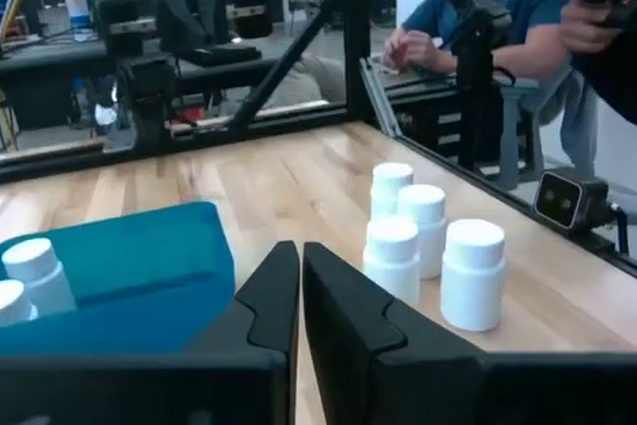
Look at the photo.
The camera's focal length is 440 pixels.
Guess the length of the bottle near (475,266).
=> Somewhere around 7.9 cm.
